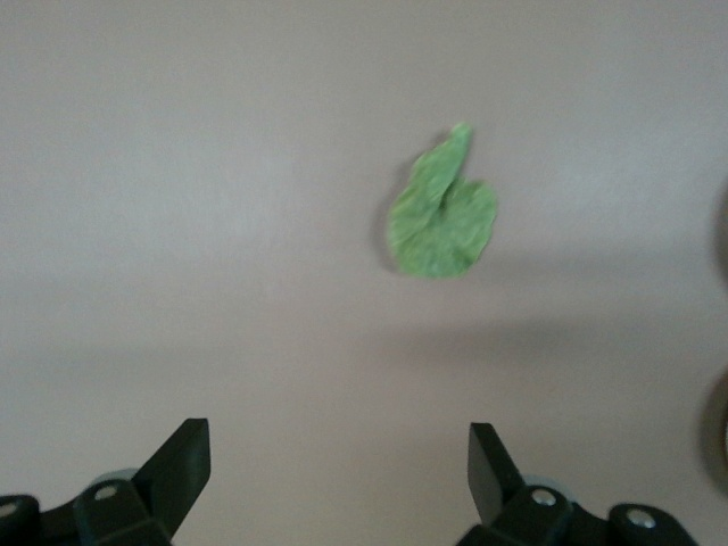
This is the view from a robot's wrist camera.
1. If you stretched a string from the lettuce seen at [441, 216] straight to the spot at [697, 333], how long would it be?
A: 30 cm B: 16 cm
A
2. Based on this photo, what's the distance between the spot at [112, 380] and the spot at [552, 332]?
A: 198 cm B: 96 cm C: 46 cm
C
3. What distance is the lettuce seen at [441, 216] from the camera at?
A: 30 cm B: 21 cm C: 43 cm D: 62 cm
C
4. Let me check the distance from the spot at [416, 436] to the spot at [226, 29].
A: 29 cm B: 45 cm
B
5. Along the viewing direction, how far away is the spot at [226, 29]?
A: 9 cm B: 42 cm C: 91 cm D: 19 cm
B
6. Estimate, in the real 3D scene, the distance from the spot at [234, 158] to the spot at [613, 193].
A: 64 cm B: 38 cm
B
7. What's the depth to the spot at [234, 158]?
A: 63 cm B: 30 cm C: 90 cm D: 43 cm
D
